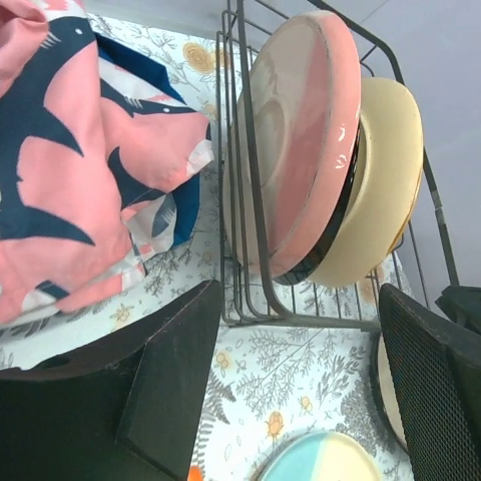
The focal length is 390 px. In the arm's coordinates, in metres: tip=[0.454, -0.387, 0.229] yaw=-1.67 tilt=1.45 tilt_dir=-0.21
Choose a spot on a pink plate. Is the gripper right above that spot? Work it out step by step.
Pink plate: at (305, 72)
Going straight down, the gripper lands at: (95, 371)
Error right in the image ≈ 0.024 m
Error up in the image ≈ 0.174 m
Image right, in the arm's axes = (cos(yaw), sin(yaw)) = (cos(-1.67), sin(-1.67)) = (-0.099, -0.995)
Image up, in the arm's axes = (-sin(yaw), cos(yaw)) = (0.995, -0.099)
Move = error right × image right + error up × image up = 0.024 × (-0.099, -0.995) + 0.174 × (0.995, -0.099) = (0.171, -0.041) m
New position = tip + move = (0.454, -0.387) + (0.171, -0.041) = (0.625, -0.428) m
Length of the move = √(0.171² + (-0.041)²) = 0.176 m
Lined up (within 0.02 m)? 0.176 ≥ 0.02, so no
